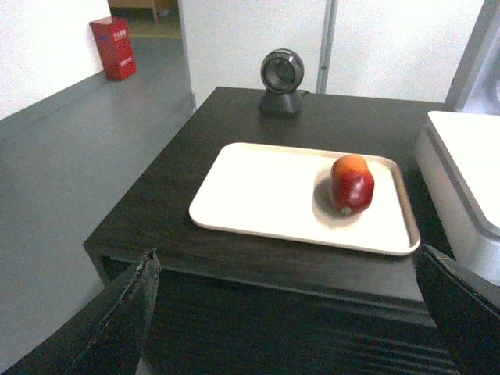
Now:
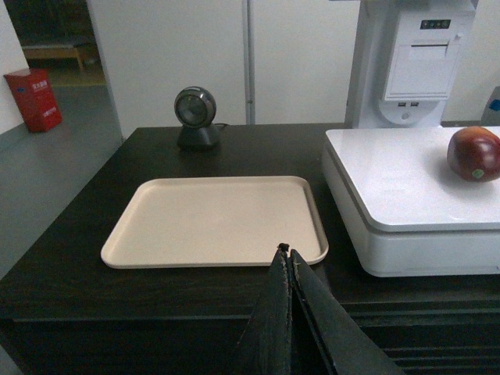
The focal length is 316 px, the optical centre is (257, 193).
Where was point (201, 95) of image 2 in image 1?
[290, 59]
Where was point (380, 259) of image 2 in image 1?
[488, 264]
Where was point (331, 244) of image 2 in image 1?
[422, 237]
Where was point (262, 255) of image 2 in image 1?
[347, 237]
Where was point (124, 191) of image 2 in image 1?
[207, 150]
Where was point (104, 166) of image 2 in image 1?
[187, 122]
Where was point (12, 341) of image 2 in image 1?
[108, 275]
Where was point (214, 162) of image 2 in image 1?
[296, 132]
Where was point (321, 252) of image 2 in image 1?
[411, 244]
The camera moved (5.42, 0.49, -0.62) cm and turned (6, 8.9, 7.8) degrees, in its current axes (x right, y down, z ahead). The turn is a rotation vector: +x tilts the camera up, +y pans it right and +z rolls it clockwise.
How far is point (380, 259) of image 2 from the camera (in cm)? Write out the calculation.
Match in image 1: (488, 264)
Lens distortion: small
With the camera's turn undone = (488, 264) rotated by (-6, -8.9, -7.8) degrees = (433, 264)
Disparity in x = 433 - 380 = 53 px
Pixels from centre = 433 - 257 = 176 px
Depth = (focal length · move right - pixels from centre · move ahead) / disparity = (316 · 5.42 - 176 · (-0.62)) / 53 = (1712.72 - (-109.12)) / 53 = 1821.84 / 53 = 34.4 cm
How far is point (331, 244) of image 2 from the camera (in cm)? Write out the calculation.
Match in image 1: (422, 237)
Lens distortion: small
With the camera's turn undone = (422, 237) rotated by (-6, -8.9, -7.8) degrees = (372, 249)
Disparity in x = 372 - 331 = 41 px
Pixels from centre = 372 - 257 = 115 px
Depth = (focal length · move right - pixels from centre · move ahead) / disparity = (316 · 5.42 - 115 · (-0.62)) / 41 = (1712.72 - (-71.3)) / 41 = 1784.02 / 41 = 43.5 cm
